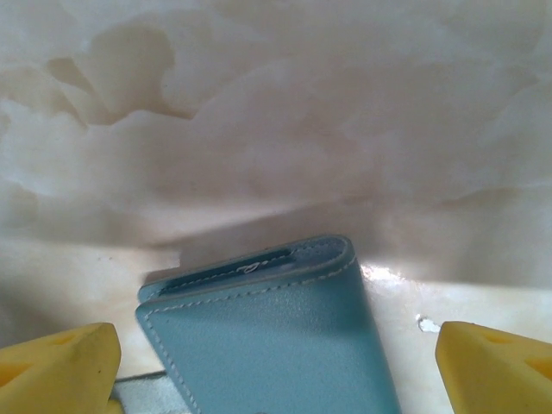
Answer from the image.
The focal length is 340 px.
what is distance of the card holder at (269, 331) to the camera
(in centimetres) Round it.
The camera is 10 cm from the card holder at (269, 331).
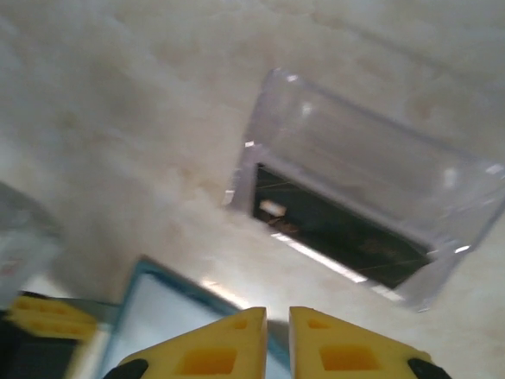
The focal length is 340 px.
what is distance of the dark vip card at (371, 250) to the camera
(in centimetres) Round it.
The camera is 15 cm from the dark vip card at (371, 250).
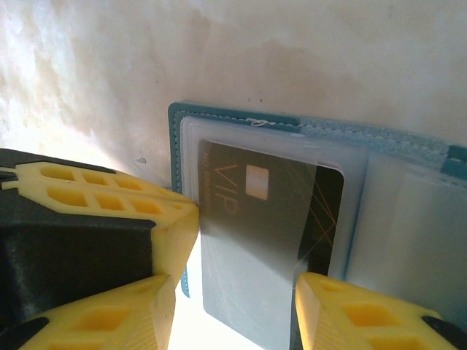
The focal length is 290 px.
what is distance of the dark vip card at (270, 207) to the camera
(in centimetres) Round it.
The camera is 10 cm from the dark vip card at (270, 207).
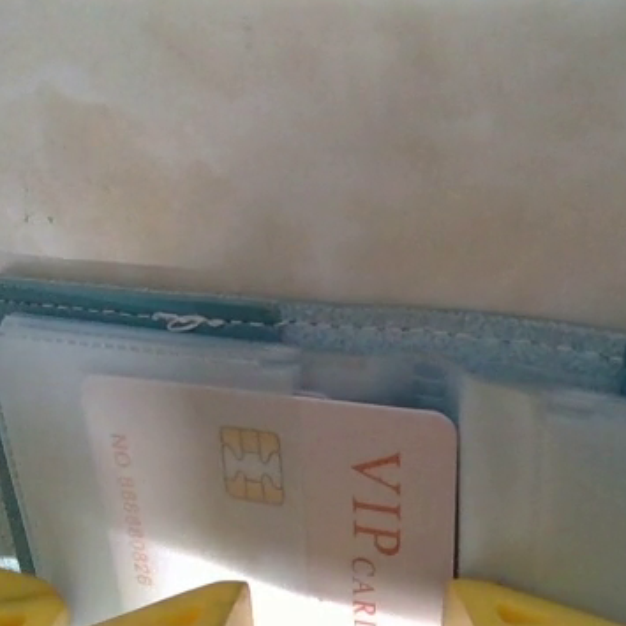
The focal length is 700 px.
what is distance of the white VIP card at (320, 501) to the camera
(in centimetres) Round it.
The camera is 9 cm from the white VIP card at (320, 501).
